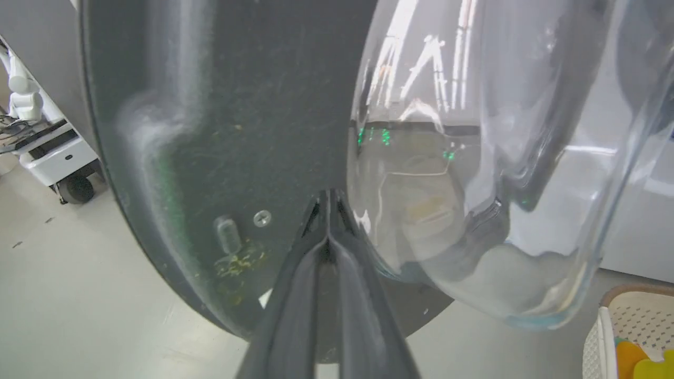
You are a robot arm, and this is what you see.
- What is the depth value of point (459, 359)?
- About 46.9 centimeters.
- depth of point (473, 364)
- About 45.7 centimeters.
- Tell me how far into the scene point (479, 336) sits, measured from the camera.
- About 48.8 centimeters.
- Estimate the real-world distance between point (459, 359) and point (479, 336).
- About 6.2 centimeters.
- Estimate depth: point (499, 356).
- About 45.3 centimeters.
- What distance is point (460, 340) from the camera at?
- About 49.2 centimeters.
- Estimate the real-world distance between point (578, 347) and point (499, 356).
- About 13.5 centimeters.
